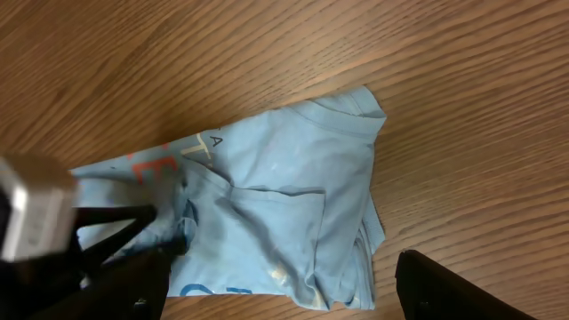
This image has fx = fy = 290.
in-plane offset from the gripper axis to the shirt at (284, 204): right: 2 mm, down: 90 mm
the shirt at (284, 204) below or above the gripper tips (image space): above
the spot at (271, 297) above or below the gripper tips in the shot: below
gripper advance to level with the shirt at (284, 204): 170 mm
